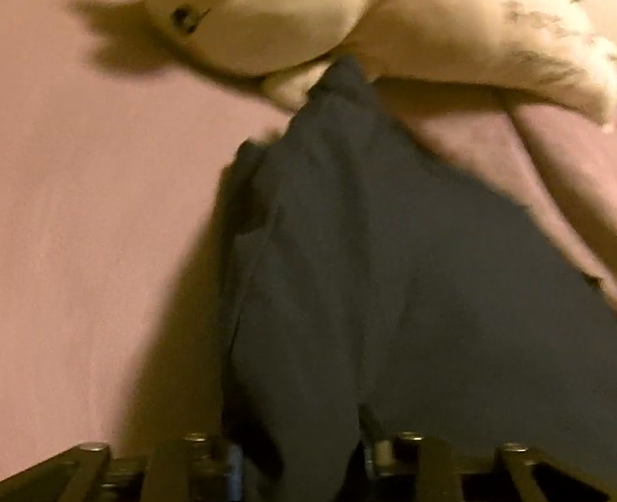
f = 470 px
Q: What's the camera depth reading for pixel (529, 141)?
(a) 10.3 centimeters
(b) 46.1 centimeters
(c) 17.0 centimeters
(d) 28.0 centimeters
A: b
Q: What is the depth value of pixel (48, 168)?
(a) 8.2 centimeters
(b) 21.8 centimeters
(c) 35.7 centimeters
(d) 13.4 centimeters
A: b
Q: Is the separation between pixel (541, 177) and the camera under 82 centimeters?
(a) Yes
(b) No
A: a
